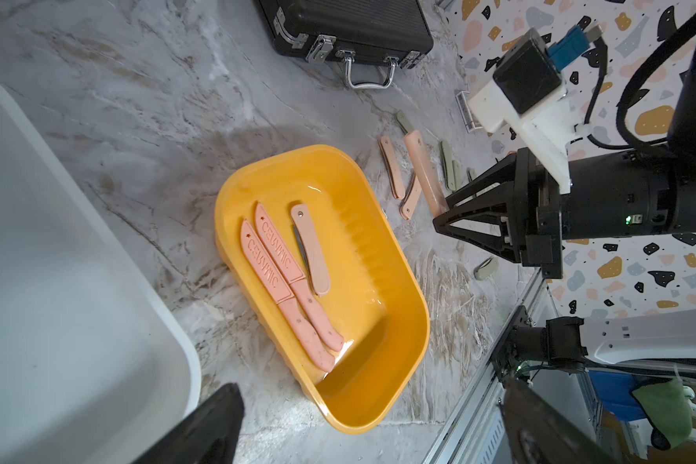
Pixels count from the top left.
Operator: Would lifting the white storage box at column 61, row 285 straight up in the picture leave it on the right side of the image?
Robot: no
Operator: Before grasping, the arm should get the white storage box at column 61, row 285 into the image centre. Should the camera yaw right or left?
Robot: left
